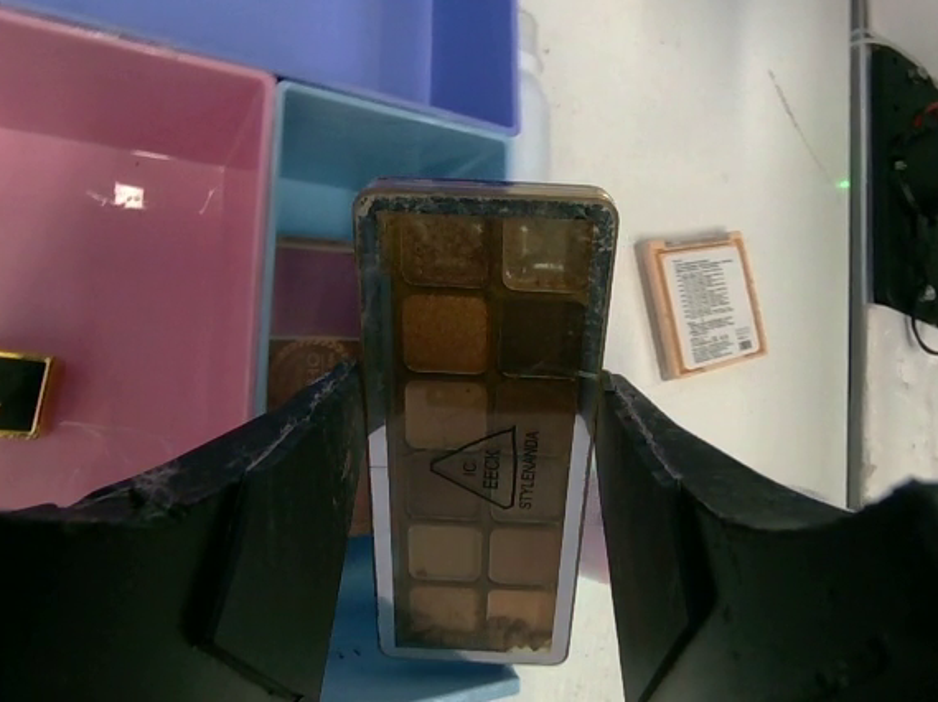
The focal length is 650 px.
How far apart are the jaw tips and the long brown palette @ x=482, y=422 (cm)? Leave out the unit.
1.3

